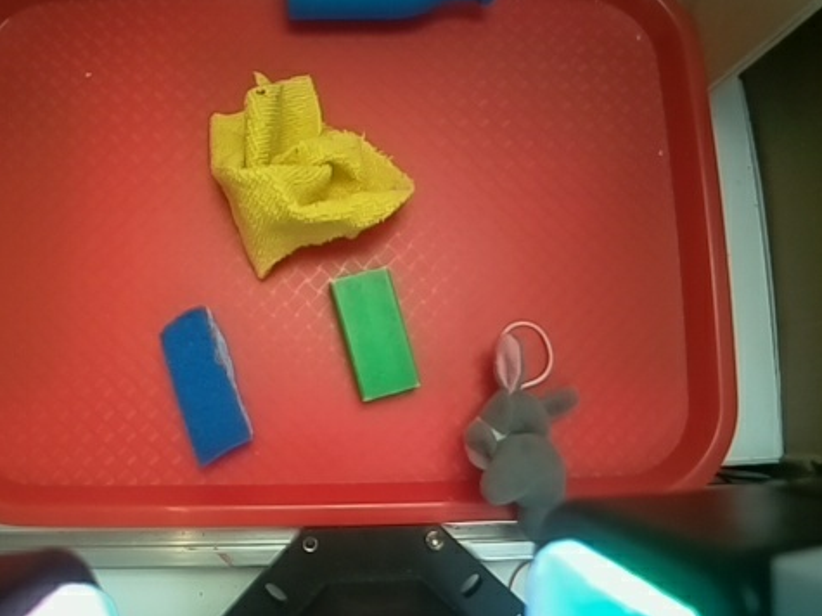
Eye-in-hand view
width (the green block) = 29 millimeters.
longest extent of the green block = 60 millimeters.
